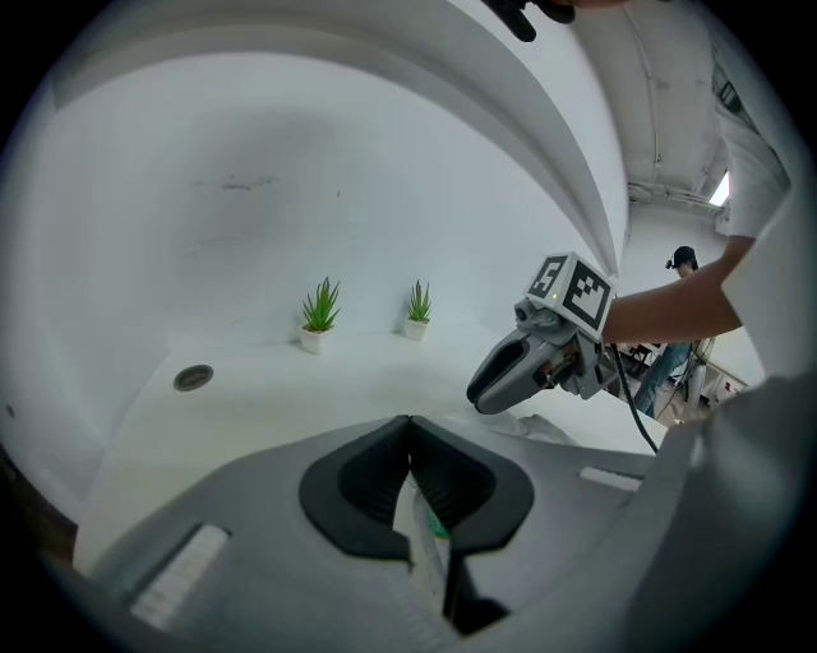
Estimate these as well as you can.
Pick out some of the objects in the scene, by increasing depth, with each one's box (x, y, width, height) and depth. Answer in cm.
- green potted plant: [299, 277, 41, 78], 32.1 cm
- green potted plant: [405, 281, 26, 60], 44.5 cm

